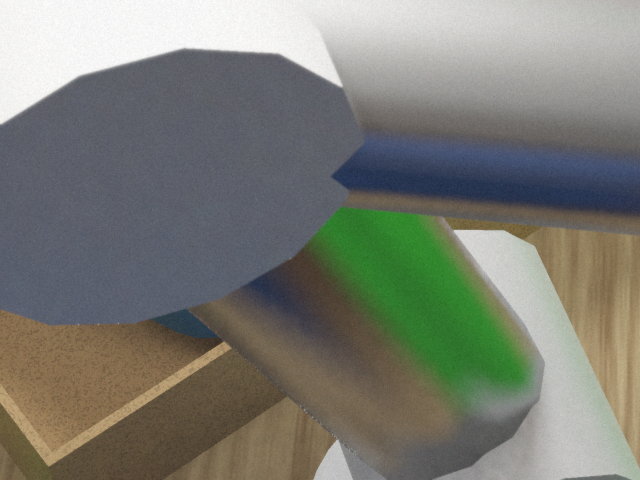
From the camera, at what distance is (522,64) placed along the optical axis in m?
0.443

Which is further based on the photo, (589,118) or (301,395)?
(301,395)

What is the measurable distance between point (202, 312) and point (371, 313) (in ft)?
0.175

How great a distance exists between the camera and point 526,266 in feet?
2.371

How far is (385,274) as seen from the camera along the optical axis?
54.9 cm

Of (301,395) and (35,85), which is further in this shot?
(301,395)

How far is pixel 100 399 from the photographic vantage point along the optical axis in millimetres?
875

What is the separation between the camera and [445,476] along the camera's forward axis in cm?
66.3

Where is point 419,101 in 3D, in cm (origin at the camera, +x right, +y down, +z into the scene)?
(2.5, -3.4, 44.3)

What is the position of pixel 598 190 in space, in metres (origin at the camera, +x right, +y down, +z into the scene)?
(0.072, -0.013, 0.461)

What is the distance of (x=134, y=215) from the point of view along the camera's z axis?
0.442 meters

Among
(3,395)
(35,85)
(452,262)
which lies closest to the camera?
(35,85)

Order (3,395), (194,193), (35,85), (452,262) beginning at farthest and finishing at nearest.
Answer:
(3,395) → (452,262) → (194,193) → (35,85)

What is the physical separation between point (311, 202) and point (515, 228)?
0.461 meters

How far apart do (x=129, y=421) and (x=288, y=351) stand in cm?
25.1

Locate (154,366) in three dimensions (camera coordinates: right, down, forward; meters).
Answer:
(-0.082, 0.063, 0.885)

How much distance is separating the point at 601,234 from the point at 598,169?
0.477m

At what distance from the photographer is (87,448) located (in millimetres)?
785

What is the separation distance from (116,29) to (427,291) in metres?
0.202

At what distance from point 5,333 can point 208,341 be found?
102 mm

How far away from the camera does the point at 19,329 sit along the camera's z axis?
0.899 m

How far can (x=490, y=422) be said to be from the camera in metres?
0.645
